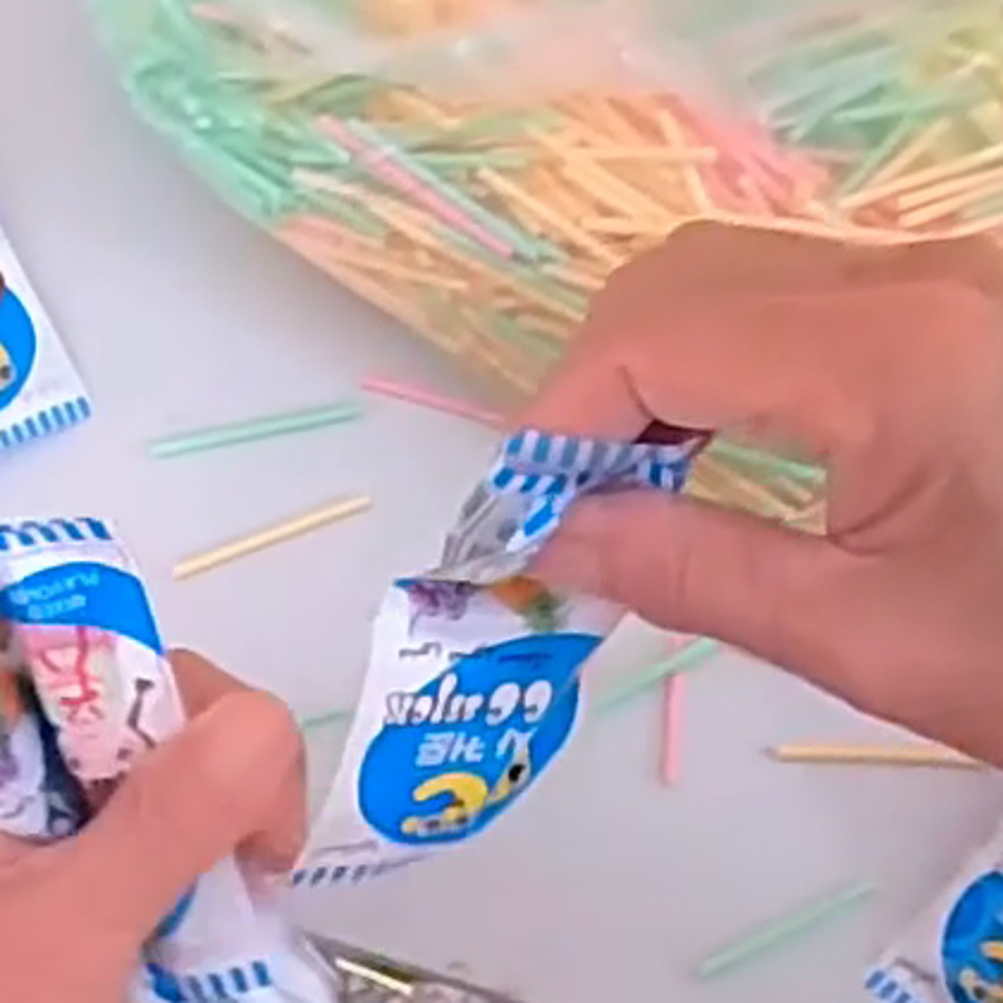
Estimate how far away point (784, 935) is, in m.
0.399
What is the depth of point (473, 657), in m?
0.246
